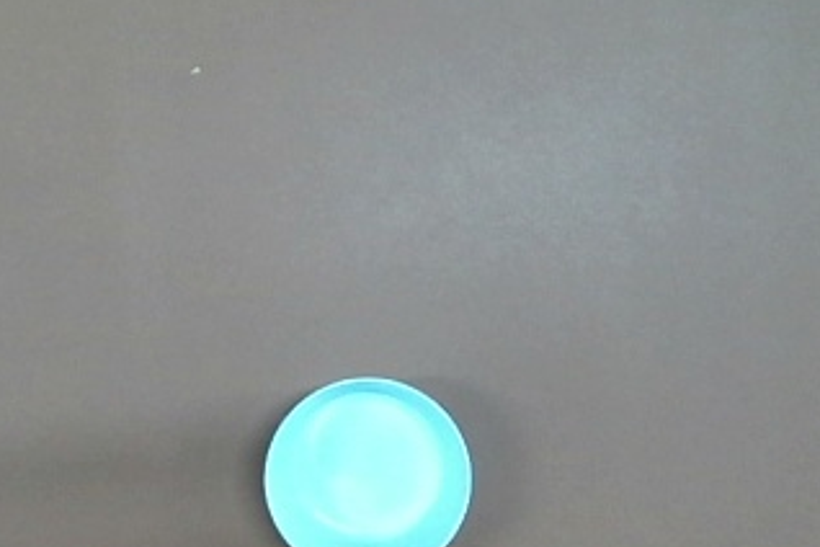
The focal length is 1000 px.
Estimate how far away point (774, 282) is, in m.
0.598
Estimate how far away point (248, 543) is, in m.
0.636
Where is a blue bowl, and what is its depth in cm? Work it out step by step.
Position in the image: (370, 483)
Edge pixels: (266, 479), (470, 479)
Apparent size = 470 - 266 = 204 px
Actual size ≈ 12.2 cm
Depth = focal length * actual size / apparent size = 1000 * 12.2 / 204 = 59.8 cm
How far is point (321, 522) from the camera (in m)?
0.617
